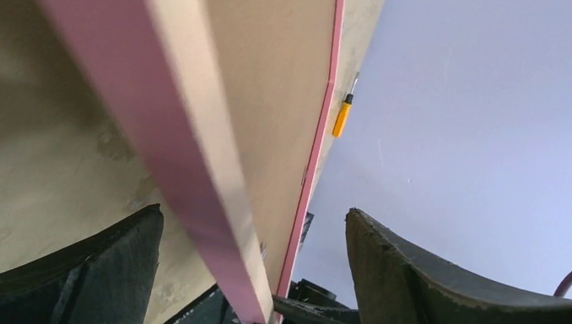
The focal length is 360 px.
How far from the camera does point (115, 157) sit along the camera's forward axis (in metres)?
0.194

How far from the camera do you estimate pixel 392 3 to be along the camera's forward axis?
29.75 inches

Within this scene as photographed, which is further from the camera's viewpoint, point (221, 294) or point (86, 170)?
point (221, 294)

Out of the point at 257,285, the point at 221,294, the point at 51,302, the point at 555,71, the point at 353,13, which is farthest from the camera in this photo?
the point at 555,71

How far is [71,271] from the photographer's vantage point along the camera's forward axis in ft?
0.259

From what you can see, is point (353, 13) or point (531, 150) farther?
point (531, 150)

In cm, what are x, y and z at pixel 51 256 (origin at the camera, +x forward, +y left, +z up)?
(8.9, 5.9, -2.4)

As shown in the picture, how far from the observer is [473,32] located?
2.343 ft

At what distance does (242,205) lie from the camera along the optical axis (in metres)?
0.140

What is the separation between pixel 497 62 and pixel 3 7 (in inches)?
30.96

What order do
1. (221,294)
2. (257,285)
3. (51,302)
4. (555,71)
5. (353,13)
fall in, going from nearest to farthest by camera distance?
(51,302), (257,285), (221,294), (353,13), (555,71)

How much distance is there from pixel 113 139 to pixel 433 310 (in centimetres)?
17.3

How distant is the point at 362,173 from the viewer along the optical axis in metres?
0.804

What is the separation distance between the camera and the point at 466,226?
0.745 meters

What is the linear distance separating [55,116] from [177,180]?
0.078 meters

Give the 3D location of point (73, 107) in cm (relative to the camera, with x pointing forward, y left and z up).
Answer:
(15.8, 9.6, 2.4)

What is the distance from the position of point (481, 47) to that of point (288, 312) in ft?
2.251

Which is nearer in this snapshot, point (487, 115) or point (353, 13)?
point (353, 13)

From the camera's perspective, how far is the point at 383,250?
10.0 cm

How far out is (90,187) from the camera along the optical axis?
0.186 m

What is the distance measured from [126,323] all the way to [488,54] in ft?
2.594

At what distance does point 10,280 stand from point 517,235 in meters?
0.829

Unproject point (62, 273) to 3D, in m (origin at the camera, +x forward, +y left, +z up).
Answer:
(0.077, 0.049, -0.024)
